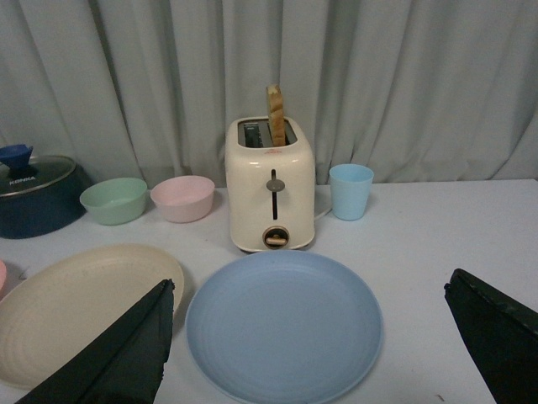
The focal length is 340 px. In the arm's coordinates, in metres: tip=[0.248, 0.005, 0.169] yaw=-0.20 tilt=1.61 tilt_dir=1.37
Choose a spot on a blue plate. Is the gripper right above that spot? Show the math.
Blue plate: pixel (284, 323)
Spot straight below the gripper: below the image
Gap right in the image ≈ 0.002 m
Gap up in the image ≈ 0.213 m
Image right, in the arm's axes = (cos(yaw), sin(yaw)) = (cos(-0.20), sin(-0.20)) = (0.980, -0.199)
Image up, in the arm's axes = (-sin(yaw), cos(yaw)) = (0.199, 0.980)
Move = gap right · image right + gap up · image up = 0.002 · (0.980, -0.199) + 0.213 · (0.199, 0.980) = (0.044, 0.208) m
New position = tip + move = (0.248, 0.005) + (0.044, 0.208) = (0.292, 0.213) m
Distance to move = √(0.044² + 0.208²) = 0.213 m
Lined up (within 0.02 m)? 0.213 ≥ 0.02, so no
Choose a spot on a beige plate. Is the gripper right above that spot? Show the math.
Beige plate: pixel (80, 308)
Spot straight below the gripper: below the image
Gap right in the image ≈ -0.262 m
Gap up in the image ≈ 0.241 m
Image right, in the arm's axes = (cos(yaw), sin(yaw)) = (cos(-0.20), sin(-0.20)) = (0.980, -0.199)
Image up, in the arm's axes = (-sin(yaw), cos(yaw)) = (0.199, 0.980)
Move = gap right · image right + gap up · image up = -0.262 · (0.980, -0.199) + 0.241 · (0.199, 0.980) = (-0.209, 0.288) m
New position = tip + move = (0.248, 0.005) + (-0.209, 0.288) = (0.039, 0.293) m
Distance to move = √((-0.209)² + 0.288²) = 0.356 m
Lined up (within 0.02 m)? 0.356 ≥ 0.02, so no
